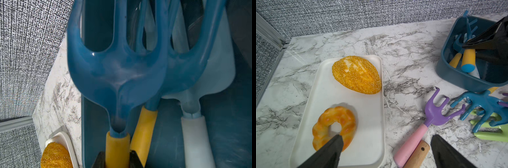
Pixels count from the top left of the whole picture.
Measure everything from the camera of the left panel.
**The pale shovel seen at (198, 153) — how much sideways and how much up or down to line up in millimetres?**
69 to the right, 5 up

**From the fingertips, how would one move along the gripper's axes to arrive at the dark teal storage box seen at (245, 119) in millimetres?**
97 to the right, 35 up, 6 forward

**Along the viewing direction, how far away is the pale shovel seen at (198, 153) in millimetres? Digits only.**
93

